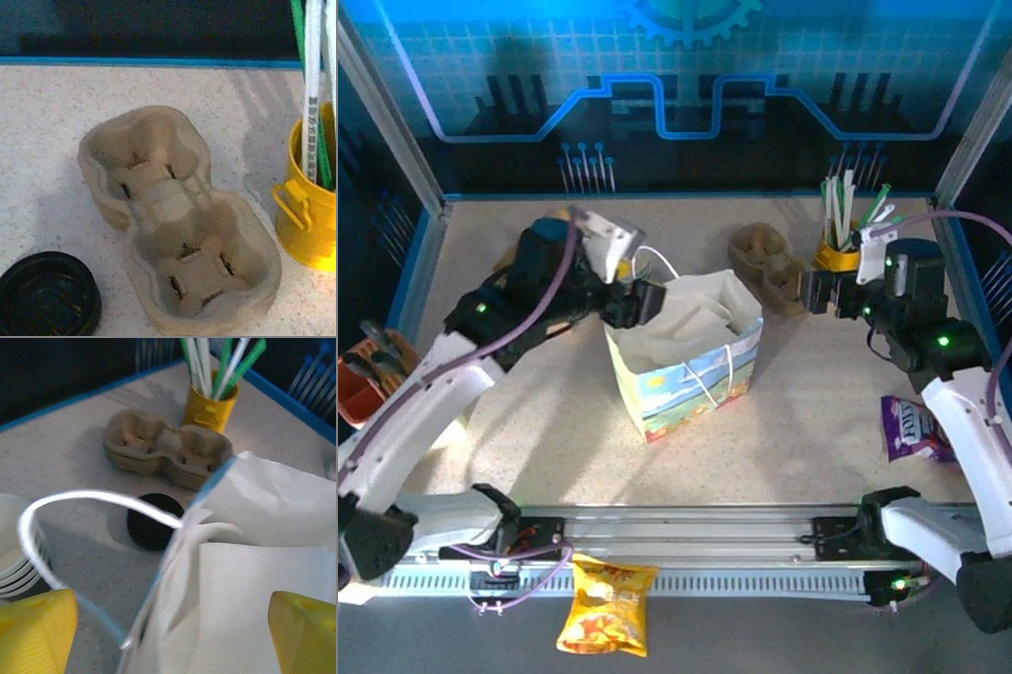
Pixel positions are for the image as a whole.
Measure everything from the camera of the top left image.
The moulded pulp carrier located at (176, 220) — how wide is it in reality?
approximately 9.6 centimetres
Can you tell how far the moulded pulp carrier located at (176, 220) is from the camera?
approximately 35.3 centimetres
